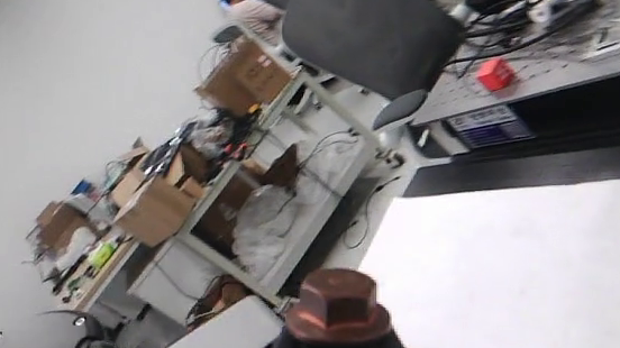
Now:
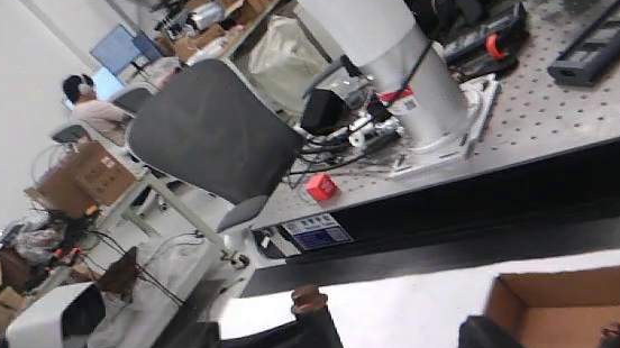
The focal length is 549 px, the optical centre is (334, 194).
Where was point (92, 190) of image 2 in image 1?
[253, 89]
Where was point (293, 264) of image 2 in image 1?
[460, 163]
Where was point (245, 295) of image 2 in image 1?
[408, 195]
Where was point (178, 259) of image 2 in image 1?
[334, 157]
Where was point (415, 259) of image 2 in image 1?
[619, 159]
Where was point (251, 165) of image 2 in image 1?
[405, 56]
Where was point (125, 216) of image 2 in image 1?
[284, 114]
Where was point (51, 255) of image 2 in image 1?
[221, 150]
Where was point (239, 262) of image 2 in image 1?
[394, 160]
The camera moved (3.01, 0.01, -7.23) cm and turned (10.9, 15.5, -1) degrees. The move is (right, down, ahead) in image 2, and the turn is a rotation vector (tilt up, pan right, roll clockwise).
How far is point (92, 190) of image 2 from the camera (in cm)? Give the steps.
In image 1: (253, 89)
Lens distortion: small
Without the rotation = (253, 89) rotated by (-10.9, -15.5, 1) degrees = (95, 188)
Shift in x = 95 - 92 = 3 px, too small to triangulate
Estimated depth: about 246.6 cm
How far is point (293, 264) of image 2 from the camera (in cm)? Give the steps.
In image 1: (460, 163)
Lens distortion: small
Without the rotation = (460, 163) rotated by (-10.9, -15.5, 1) degrees = (309, 269)
Shift in x = 309 - 293 = 16 px
Pixels from centre = 309 - 334 = -25 px
Depth = (focal length * move right - pixels from centre * move ahead) / shift = (549 * 3.01 - (-25) * (-7.23)) / 16 = (1652.49 - 180.75) / 16 = 1471.74 / 16 = 92.0 cm
